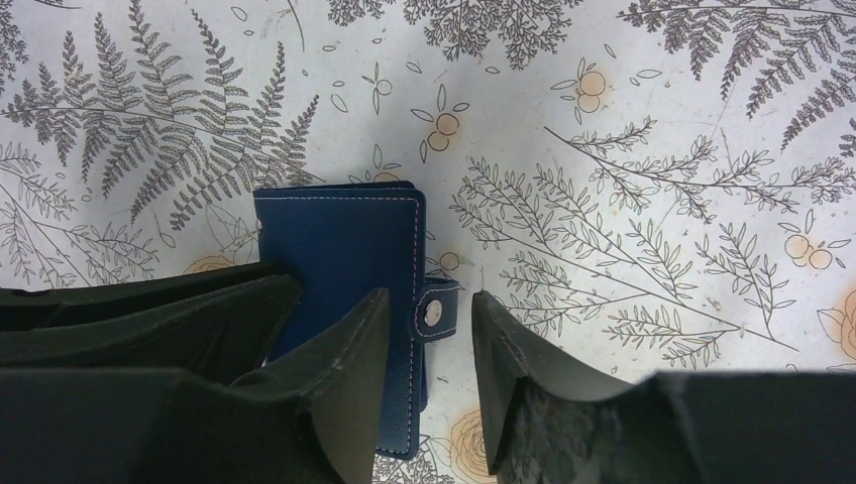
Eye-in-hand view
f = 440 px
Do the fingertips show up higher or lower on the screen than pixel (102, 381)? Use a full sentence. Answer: The fingertips are higher in the camera image.
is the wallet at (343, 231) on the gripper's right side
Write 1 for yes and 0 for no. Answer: 0
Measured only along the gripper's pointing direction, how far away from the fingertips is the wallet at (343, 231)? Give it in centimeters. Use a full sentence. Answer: Along the gripper's pointing direction, the wallet at (343, 231) lies ahead of the fingertips by 3.3 cm.
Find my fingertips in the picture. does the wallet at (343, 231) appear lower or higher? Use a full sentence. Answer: In the picture, the wallet at (343, 231) appears higher than the fingertips.
